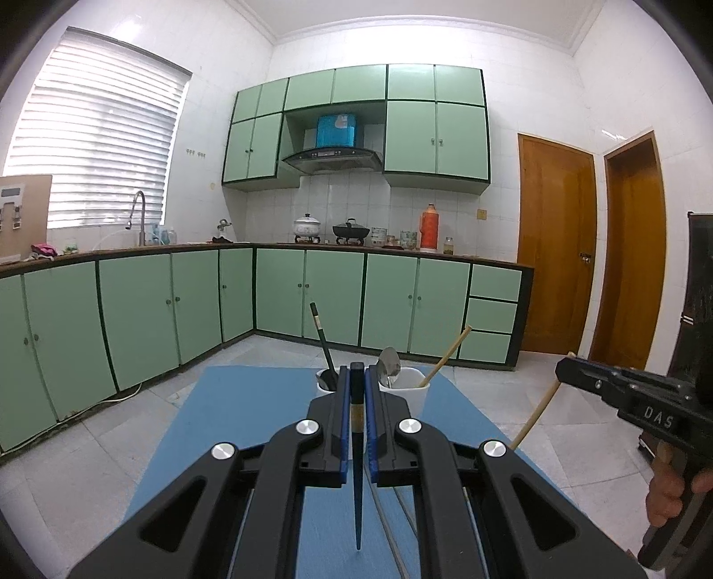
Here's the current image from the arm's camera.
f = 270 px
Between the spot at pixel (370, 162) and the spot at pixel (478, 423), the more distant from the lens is the spot at pixel (370, 162).
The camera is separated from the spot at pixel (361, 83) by 1.72m.
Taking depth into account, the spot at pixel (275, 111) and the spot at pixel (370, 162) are 1.03m apart.
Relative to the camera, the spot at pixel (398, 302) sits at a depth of 1.91m.
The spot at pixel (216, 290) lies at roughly 1.75m from the camera.
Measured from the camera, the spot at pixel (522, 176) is 1.94m away.
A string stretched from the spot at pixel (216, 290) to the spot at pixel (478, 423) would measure 1.82m.
